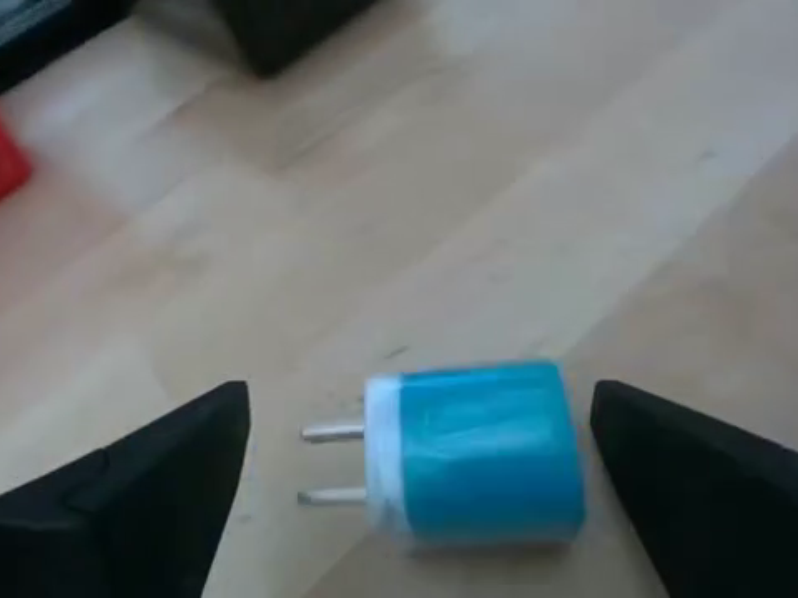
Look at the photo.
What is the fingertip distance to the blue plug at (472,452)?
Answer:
2.4 centimeters
